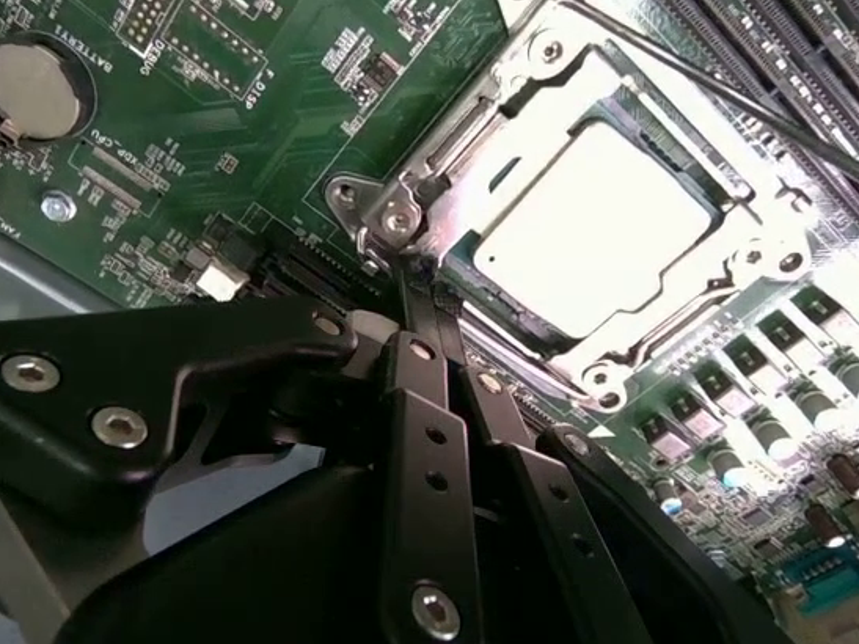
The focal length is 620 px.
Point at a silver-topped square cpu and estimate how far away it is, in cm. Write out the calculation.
Pixel: (592, 222)
Edges: (529, 310), (660, 166)
Span in pixels = sqrt((660 - 529)**2 + (310 - 166)**2) = 195 px
Physical span ~ 4.2 cm
Distance from the camera = focal length * physical span / span in pixels = 620 * 4.2 / 195 = 13.4 cm
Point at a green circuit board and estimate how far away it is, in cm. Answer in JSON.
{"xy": [264, 110], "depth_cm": 13.6}
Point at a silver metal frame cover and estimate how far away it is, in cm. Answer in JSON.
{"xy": [498, 157], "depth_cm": 13.2}
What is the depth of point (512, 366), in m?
0.17
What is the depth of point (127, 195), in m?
0.15
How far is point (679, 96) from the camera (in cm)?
12.9
